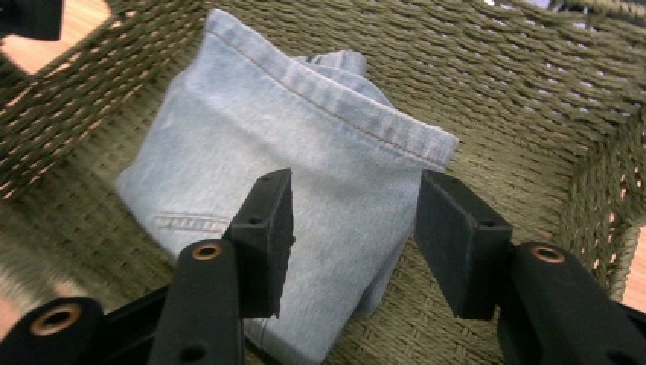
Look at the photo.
Which is the more distant of the surface at (233,136) and the surface at (494,218)?
the surface at (233,136)
Which one is deeper in the image, the surface at (576,19) or the surface at (410,90)?
the surface at (410,90)
For this image, determine the depth of the surface at (163,327).
~5.1 cm
Compute the depth of the surface at (386,268) in camera coordinates.
~18.1 cm
Camera distance of the surface at (619,283)?
~15.4 cm
How long would a straight line from the surface at (410,90) to the surface at (619,283) be?
~19.4 cm
